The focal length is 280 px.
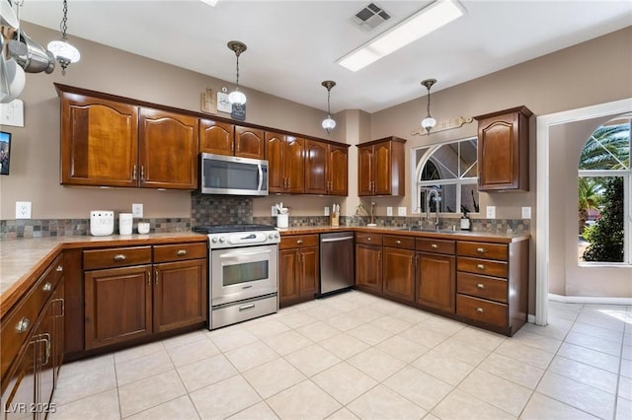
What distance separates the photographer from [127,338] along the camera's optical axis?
231cm

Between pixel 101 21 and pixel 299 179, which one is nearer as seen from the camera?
pixel 101 21

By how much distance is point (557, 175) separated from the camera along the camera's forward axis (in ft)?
12.2

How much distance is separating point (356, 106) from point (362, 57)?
1.49 m

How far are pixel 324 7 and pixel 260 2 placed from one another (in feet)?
1.64

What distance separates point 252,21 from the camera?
2404 millimetres

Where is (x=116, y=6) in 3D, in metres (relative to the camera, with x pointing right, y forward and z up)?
(-1.58, 2.24, 1.61)

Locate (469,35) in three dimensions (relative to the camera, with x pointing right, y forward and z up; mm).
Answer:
(1393, 2572, 1581)

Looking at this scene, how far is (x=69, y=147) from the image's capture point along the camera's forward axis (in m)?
2.34

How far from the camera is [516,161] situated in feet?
9.24

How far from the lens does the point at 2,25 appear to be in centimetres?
126

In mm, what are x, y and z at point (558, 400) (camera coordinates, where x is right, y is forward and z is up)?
(1475, 1725, -1162)

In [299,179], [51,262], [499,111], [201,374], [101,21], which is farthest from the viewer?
[299,179]

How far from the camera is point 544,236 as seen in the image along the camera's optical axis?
2867 mm

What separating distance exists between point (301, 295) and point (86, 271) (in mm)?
2107

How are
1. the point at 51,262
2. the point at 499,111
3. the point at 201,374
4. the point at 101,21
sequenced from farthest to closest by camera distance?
the point at 499,111 → the point at 101,21 → the point at 201,374 → the point at 51,262

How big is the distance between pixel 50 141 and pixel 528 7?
4125mm

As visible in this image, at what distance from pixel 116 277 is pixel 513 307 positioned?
348cm

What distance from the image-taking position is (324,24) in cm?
245

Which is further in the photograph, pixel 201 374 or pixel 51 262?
pixel 201 374

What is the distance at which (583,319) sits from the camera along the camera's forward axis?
9.82 ft

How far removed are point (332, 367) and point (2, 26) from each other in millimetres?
2637

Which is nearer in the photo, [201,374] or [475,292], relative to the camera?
[201,374]
